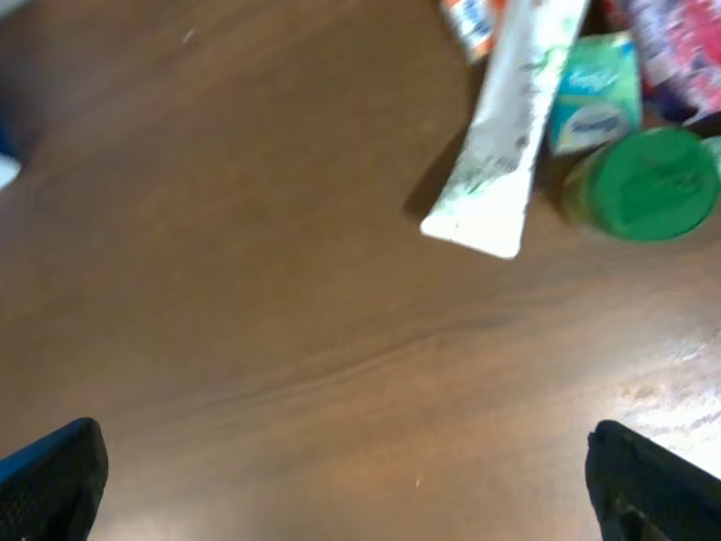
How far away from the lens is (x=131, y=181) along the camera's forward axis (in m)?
0.43

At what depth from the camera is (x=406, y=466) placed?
0.41 m

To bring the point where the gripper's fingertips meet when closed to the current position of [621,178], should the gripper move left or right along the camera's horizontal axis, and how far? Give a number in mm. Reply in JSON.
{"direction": "right", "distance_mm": 157}

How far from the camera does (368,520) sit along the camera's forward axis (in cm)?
42.0

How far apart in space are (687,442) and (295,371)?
1.024 feet

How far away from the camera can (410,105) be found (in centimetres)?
39.1

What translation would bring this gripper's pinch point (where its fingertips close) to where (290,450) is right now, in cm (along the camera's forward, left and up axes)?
(33.1, 5.8, -12.3)

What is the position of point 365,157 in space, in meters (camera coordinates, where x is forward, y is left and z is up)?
(0.399, -0.004, 0.093)

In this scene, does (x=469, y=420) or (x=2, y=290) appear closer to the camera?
(x=469, y=420)

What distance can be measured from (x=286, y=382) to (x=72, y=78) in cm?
33.7

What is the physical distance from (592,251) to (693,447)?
6.59 inches

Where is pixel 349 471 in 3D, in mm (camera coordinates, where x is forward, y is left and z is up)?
(419, 10, -173)

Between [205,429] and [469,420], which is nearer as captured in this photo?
[469,420]

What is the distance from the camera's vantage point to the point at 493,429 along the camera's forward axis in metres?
0.40

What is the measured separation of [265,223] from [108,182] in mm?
154

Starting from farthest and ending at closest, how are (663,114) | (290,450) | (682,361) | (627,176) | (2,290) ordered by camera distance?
(2,290), (290,450), (682,361), (663,114), (627,176)

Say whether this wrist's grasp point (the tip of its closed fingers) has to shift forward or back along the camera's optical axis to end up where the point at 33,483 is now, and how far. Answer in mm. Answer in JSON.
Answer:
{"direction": "back", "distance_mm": 22}

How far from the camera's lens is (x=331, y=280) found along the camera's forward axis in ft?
1.34

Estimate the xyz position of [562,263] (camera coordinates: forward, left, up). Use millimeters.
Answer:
(383, -156, 5)

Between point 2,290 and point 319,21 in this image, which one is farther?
point 2,290

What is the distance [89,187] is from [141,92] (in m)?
0.10

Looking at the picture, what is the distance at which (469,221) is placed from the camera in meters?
0.36

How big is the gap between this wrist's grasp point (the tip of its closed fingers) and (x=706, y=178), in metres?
0.29

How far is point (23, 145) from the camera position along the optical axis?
44.3 cm

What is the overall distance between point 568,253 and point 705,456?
185mm

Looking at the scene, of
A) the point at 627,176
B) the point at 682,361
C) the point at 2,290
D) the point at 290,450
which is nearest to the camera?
the point at 627,176

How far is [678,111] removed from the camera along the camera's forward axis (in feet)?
1.09
